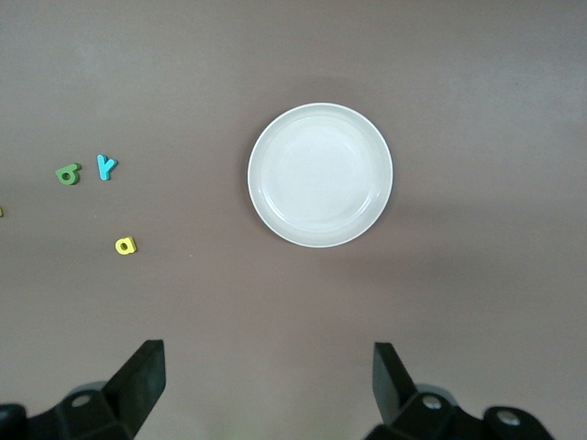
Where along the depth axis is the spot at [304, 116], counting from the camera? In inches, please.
Roughly 18.7 in.
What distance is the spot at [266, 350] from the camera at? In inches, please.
Maybe 22.9 in.
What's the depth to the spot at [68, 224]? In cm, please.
It's 51.9 cm away.
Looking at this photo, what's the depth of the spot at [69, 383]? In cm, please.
About 59.0 cm.
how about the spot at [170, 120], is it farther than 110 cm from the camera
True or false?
False.
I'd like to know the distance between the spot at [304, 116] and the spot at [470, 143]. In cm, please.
~23.8 cm
